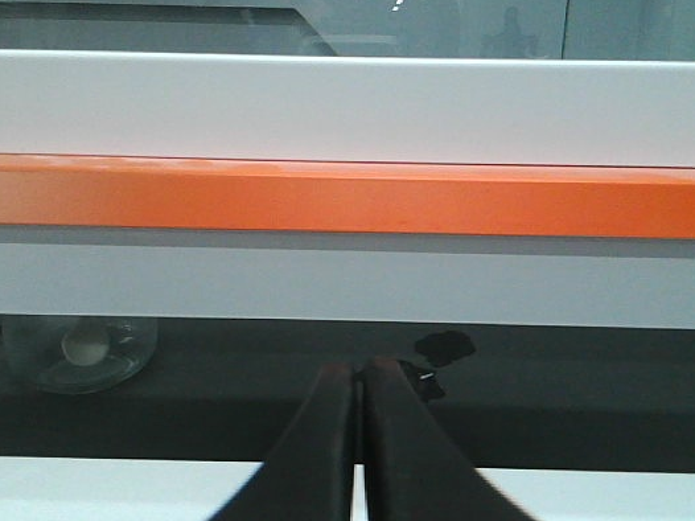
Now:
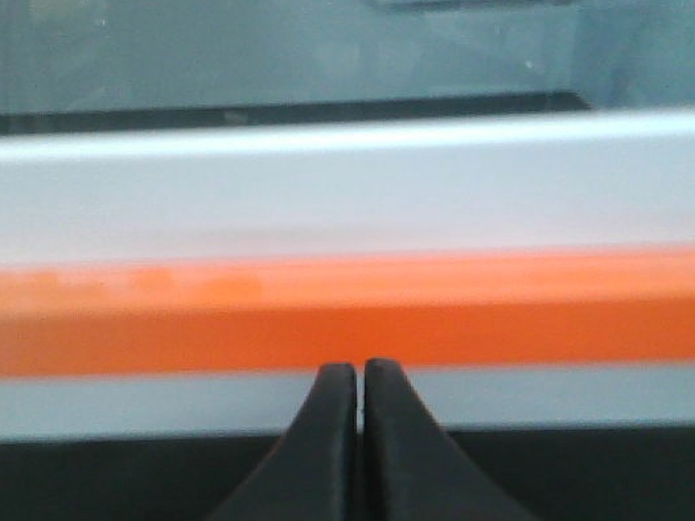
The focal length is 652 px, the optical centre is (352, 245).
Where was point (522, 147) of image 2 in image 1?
[469, 78]
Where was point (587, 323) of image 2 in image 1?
[511, 195]
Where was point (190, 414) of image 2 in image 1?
[217, 281]
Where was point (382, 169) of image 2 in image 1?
[374, 88]
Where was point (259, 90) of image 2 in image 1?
hidden
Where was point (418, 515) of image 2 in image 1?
on the gripper
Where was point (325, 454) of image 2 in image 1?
on the gripper
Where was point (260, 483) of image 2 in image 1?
on the gripper
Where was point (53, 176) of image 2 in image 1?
[145, 80]
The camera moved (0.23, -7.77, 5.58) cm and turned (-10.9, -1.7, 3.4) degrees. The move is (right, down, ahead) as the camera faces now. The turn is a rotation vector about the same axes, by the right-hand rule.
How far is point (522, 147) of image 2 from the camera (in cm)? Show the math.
Match in image 1: (469, 78)
Lens distortion: small
Corrected for the turn = (469, 78) rotated by (10.9, 1.7, -3.4) degrees = (484, -72)
Disparity in y = -72 − 147 = -219 px
Pixels from centre = -72 − 245 = -317 px
Depth = (focal length × move down − pixels from centre × move ahead) / disparity = (652 × (-7.77) − (-317) × 5.58) / (-219) = (-5066.04 − (-1768.86)) / (-219) = -3297.18 / (-219) = 15.1 cm
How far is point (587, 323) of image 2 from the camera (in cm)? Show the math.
Match in image 1: (511, 195)
Lens distortion: small
Corrected for the turn = (511, 195) rotated by (10.9, 1.7, -3.4) degrees = (531, 55)
Disparity in y = 55 − 323 = -268 px
Pixels from centre = 55 − 245 = -190 px
Depth = (focal length × move down − pixels from centre × move ahead) / disparity = (652 × (-7.77) − (-190) × 5.58) / (-268) = (-5066.04 − (-1060.2)) / (-268) = -4005.84 / (-268) = 14.9 cm
